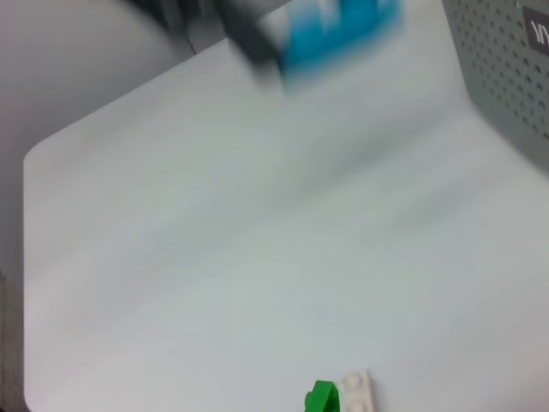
how far the spot at pixel (87, 335) from the spot at pixel (370, 256)
[A] 1920 mm [B] 202 mm [C] 427 mm [D] 906 mm
Answer: B
Tell me the distance between the spot at pixel (398, 334) and the spot at pixel (409, 335).
Answer: 6 mm.
Distance to the spot at pixel (87, 335) exceeds distance to the spot at pixel (409, 335) by how much?
[A] 229 mm [B] 112 mm [C] 471 mm
Answer: B
Checking: how far is the spot at pixel (486, 297) from the spot at pixel (337, 97)?
[A] 260 mm [B] 172 mm [C] 114 mm [D] 393 mm
Answer: A
Looking from the camera, how much further away is the spot at pixel (337, 97) than the spot at pixel (298, 265)?
[A] 36 mm [B] 70 mm [C] 137 mm
Answer: C
Need the farther of the spot at pixel (486, 297) and the spot at pixel (370, 256) from the camera.
[A] the spot at pixel (486, 297) [B] the spot at pixel (370, 256)
Answer: B
